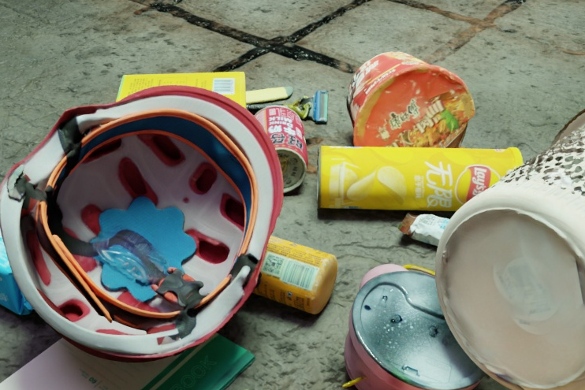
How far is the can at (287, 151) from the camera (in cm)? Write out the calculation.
Edge pixels: (267, 106), (298, 187)
Physical size across the view ≈ 10.0 cm
Size in pixels = √((298 - 267)² + (187 - 106)²) = 87 px
Focal length ≈ 720 px
Depth = focal length · physical size / size in pixels = 720 · 10.0 / 87 = 82.8 cm
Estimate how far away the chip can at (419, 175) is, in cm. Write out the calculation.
Edge pixels: (318, 162), (522, 163)
Physical size across the view ≈ 22.1 cm
Size in pixels = √((522 - 318)² + (163 - 162)²) = 204 px
Depth = focal length · physical size / size in pixels = 720 · 22.1 / 204 = 78.0 cm
